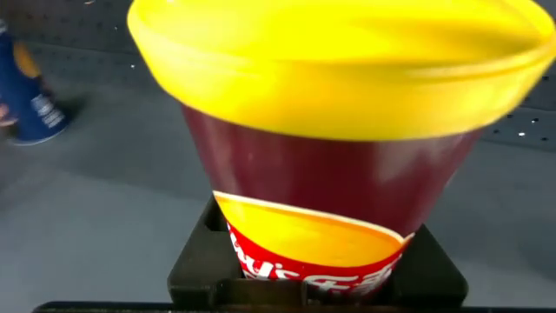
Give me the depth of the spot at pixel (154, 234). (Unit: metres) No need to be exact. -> 0.25 metres, roughly.
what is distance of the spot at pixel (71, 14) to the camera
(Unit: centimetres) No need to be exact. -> Looks like 36 centimetres.
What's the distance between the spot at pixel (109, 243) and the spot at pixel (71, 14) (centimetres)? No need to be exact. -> About 30 centimetres, straight-line.
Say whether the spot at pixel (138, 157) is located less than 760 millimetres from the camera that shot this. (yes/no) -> Yes
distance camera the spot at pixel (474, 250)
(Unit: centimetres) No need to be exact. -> 25 centimetres, roughly.
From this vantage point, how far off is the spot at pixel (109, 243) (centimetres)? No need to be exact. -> 25 centimetres, roughly.
